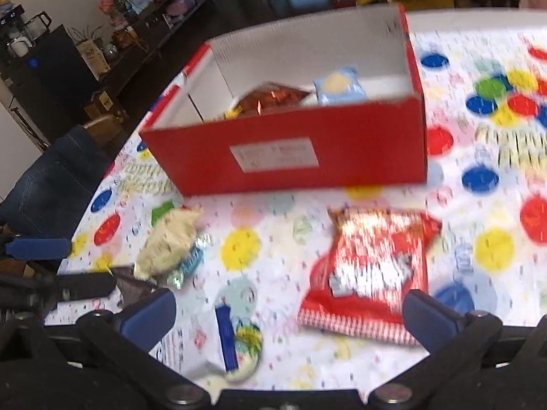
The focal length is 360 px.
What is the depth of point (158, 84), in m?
2.55
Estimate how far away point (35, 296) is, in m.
0.15
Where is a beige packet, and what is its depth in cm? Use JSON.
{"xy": [170, 243], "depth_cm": 30.5}
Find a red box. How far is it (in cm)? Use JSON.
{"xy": [298, 153], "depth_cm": 32.0}
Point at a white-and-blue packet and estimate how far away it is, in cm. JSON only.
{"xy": [227, 338], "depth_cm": 27.0}
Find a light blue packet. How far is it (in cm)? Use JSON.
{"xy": [339, 87], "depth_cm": 38.3}
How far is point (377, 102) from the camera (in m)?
0.26
